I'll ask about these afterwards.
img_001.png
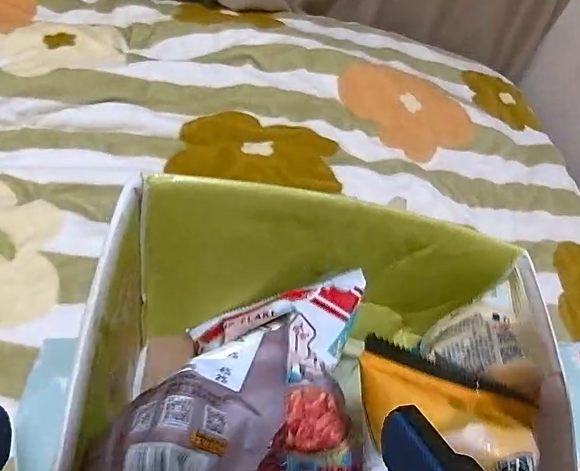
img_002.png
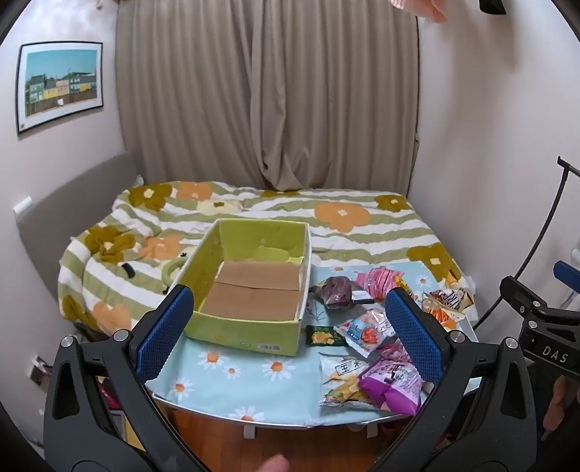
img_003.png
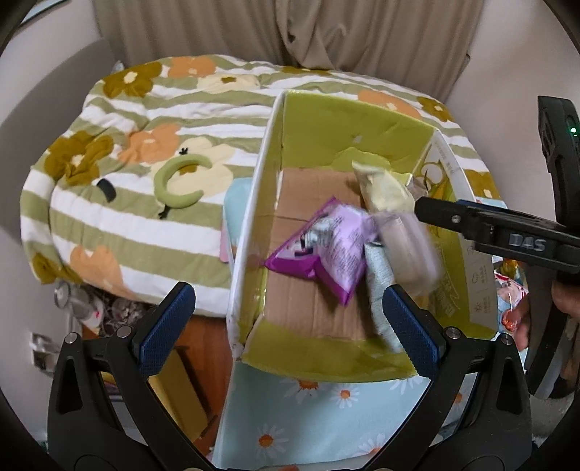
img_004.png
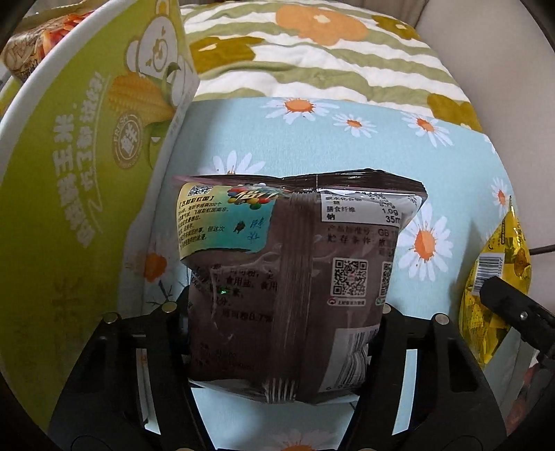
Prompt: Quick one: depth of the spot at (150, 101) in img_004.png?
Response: Judging by eye, the spot at (150, 101) in img_004.png is 9.5 centimetres from the camera.

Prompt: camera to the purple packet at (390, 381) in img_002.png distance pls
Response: The depth of the purple packet at (390, 381) in img_002.png is 26.8 centimetres.

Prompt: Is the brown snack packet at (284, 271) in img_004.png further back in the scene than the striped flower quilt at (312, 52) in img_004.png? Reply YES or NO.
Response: NO

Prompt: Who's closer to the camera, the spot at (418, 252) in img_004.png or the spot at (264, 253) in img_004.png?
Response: Between the spot at (418, 252) in img_004.png and the spot at (264, 253) in img_004.png, the lens is nearest to the spot at (264, 253) in img_004.png.

